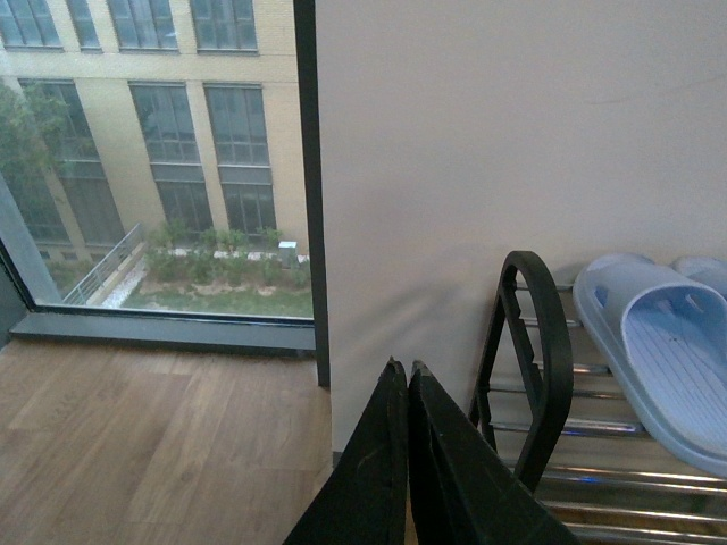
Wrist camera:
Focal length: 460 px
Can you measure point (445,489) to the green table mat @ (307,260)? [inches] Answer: not in frame
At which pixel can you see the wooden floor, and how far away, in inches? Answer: (138,443), 35.3 in
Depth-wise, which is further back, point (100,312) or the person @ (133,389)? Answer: not found
